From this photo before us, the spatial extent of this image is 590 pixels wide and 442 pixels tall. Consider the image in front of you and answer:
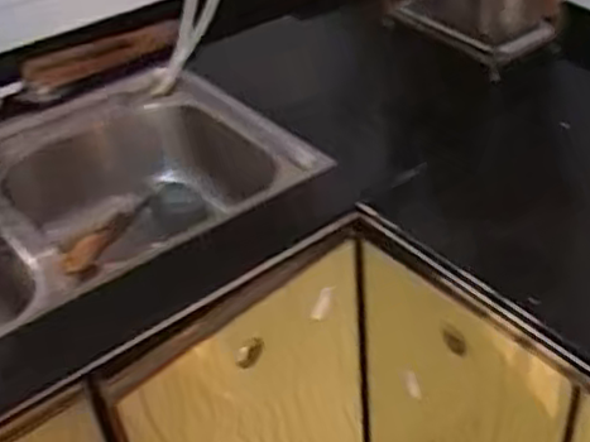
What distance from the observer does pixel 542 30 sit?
130.8 centimetres

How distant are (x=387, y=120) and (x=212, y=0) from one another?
0.378 metres

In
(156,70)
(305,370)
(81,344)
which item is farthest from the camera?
(156,70)

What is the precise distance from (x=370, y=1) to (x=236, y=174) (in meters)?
0.393

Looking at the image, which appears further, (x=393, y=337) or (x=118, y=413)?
(x=393, y=337)

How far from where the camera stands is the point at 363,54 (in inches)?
55.86

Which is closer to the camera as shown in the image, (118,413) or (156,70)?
(118,413)

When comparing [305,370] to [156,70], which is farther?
[156,70]

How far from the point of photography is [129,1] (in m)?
1.464

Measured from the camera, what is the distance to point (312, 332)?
3.855 ft

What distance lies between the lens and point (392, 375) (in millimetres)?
1327

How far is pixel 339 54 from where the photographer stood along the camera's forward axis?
1.418 metres

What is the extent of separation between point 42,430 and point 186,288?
208mm

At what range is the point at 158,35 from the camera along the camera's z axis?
1.367 meters

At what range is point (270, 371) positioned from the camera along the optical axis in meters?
1.157

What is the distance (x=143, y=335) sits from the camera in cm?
93.8

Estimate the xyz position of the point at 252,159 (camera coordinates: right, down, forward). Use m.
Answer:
(-0.062, -0.093, 1.322)

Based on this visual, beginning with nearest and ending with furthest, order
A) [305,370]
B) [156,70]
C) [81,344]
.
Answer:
[81,344] → [305,370] → [156,70]

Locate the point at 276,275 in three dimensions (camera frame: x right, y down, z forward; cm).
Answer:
(-2.1, 6.7, 104.8)

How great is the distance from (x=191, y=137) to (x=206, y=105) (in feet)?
0.229

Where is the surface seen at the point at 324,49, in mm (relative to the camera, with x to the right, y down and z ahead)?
(50, -284, 1421)

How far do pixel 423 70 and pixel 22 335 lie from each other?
0.774 meters

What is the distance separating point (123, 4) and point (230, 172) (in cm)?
35.0
